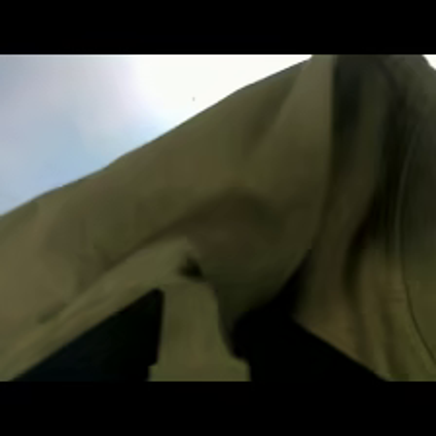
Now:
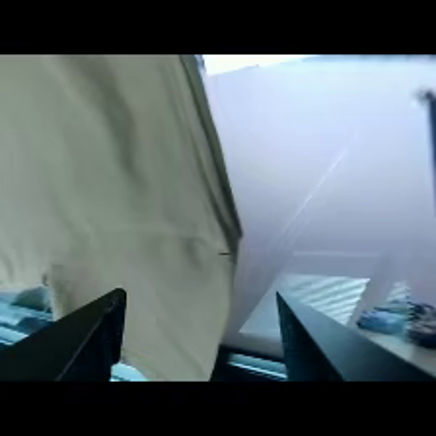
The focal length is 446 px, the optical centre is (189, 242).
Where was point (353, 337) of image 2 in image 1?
on the gripper
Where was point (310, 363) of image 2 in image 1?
on the gripper
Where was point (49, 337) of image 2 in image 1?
on the gripper
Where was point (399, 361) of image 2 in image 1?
on the gripper
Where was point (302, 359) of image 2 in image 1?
on the gripper
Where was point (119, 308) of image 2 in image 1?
on the gripper
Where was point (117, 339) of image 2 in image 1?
on the gripper
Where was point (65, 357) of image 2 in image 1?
on the gripper
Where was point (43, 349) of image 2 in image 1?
on the gripper
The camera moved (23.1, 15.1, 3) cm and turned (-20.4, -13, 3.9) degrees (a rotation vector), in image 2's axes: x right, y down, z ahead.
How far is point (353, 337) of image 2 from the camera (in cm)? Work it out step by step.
In image 1: it moves with the camera, so can't triangulate
Depth by eye ≈ 14.2 cm
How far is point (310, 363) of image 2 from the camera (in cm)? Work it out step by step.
In image 1: it moves with the camera, so can't triangulate
Depth by eye ≈ 15.0 cm
